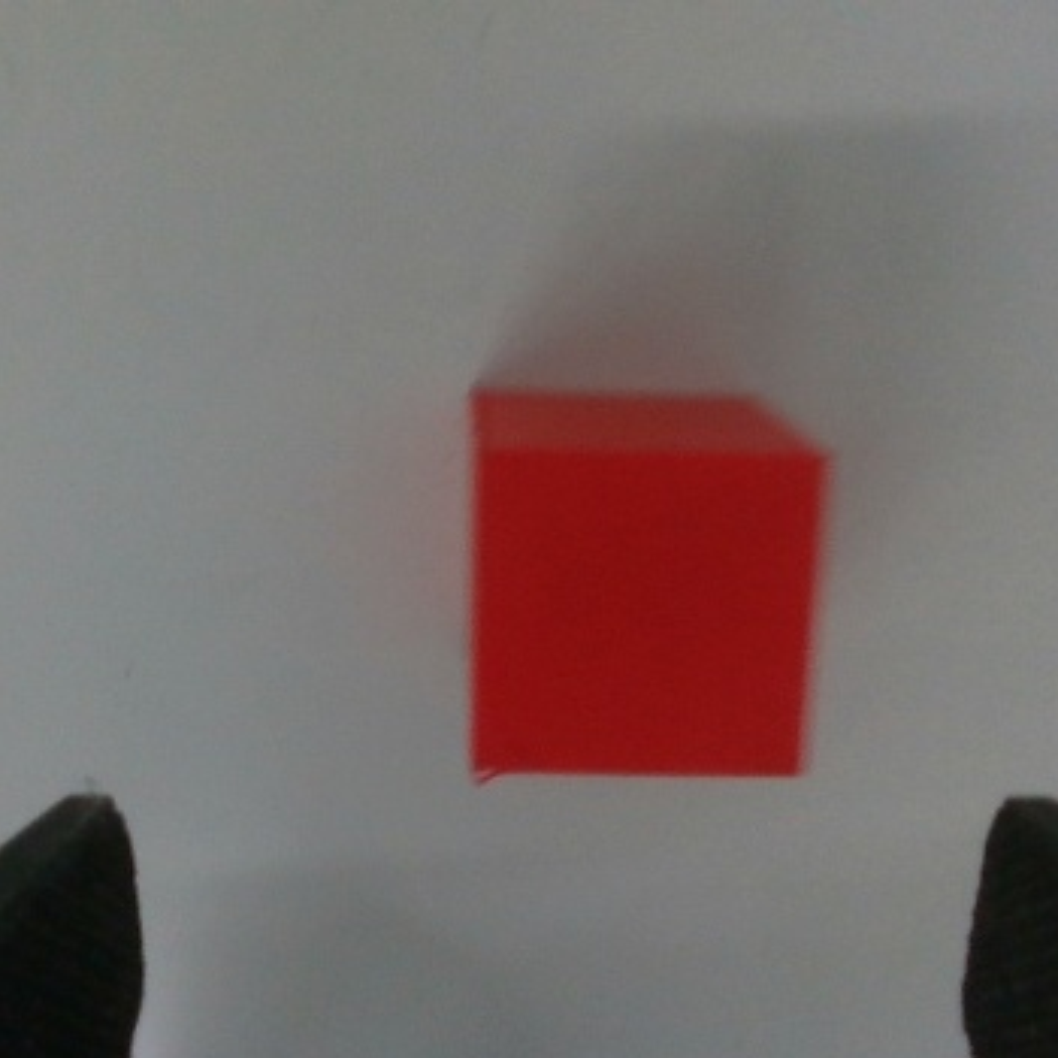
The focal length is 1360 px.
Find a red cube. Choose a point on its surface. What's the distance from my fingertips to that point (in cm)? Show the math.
Where the fingertips would meet: at (545, 919), depth: about 11.9 cm
Red cube: at (642, 584), depth: about 18.4 cm
Ahead = object depth - fingertip depth = 18.4 - 11.9 = 6.5 cm
Right of the fingertips: about 1.7 cm
Down from the fingertips: about -2.8 cm
Straight-line distance = sqrt(ahead^2 + right^2 + down^2) = sqrt(6.5^2 + 1.7^2 + (-2.8)^2) = 7.3 cm
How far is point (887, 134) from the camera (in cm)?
22.9
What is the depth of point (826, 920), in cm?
26.3
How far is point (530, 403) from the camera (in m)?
0.226
